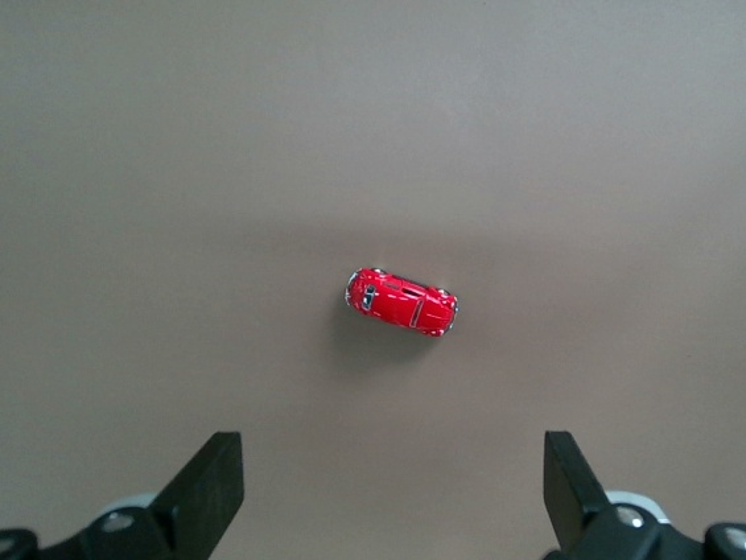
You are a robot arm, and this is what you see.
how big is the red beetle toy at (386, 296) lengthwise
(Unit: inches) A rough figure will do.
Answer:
roughly 4 in
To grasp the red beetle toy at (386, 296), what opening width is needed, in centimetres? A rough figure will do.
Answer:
roughly 4 cm
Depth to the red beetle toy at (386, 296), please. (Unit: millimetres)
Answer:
roughly 473 mm
